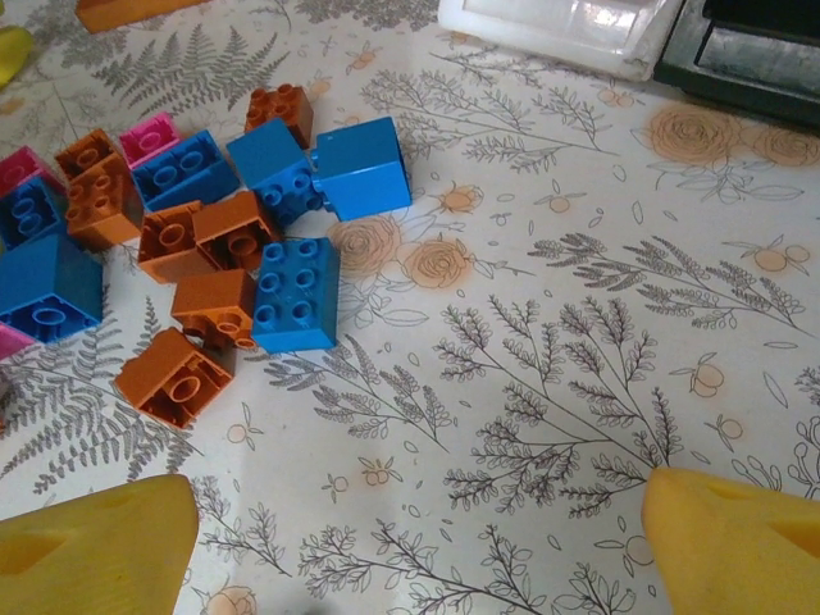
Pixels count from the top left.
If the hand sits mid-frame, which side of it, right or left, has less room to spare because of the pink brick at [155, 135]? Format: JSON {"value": "left"}
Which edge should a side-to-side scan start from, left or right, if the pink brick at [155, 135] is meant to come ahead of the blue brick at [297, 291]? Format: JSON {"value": "left"}
